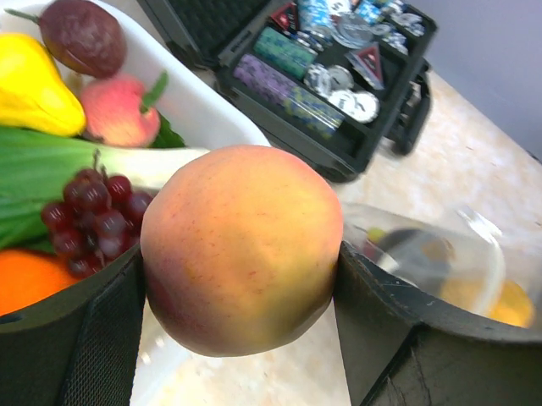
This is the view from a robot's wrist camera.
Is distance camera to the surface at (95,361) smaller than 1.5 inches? no
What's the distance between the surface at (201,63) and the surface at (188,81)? 5.0 inches
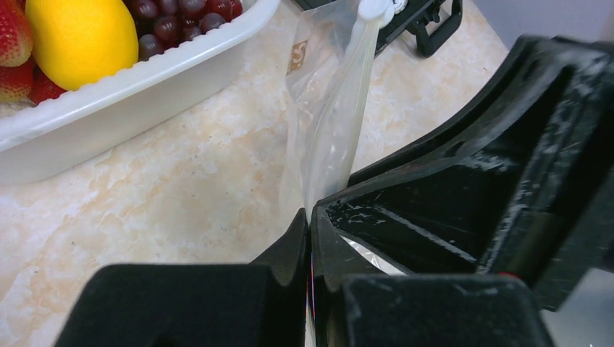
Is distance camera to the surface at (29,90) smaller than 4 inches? no
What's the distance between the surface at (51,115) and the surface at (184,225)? 6.8 inches
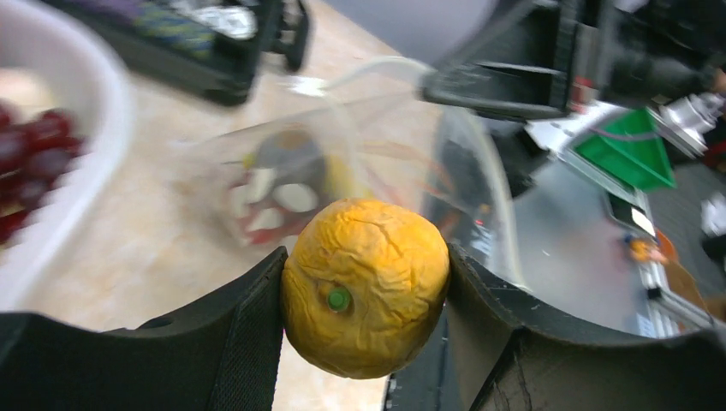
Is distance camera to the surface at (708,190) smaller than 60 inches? no
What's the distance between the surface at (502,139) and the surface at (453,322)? 14.4 inches
